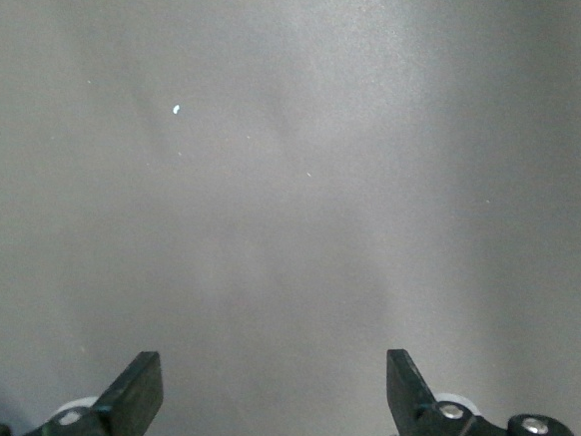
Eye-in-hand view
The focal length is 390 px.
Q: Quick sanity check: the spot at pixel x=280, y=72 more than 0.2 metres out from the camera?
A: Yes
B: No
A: A
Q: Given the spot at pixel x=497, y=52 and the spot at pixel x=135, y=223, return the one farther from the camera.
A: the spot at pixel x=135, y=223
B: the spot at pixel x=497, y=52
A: A
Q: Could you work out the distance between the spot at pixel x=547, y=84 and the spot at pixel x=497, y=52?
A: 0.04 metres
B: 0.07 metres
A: A
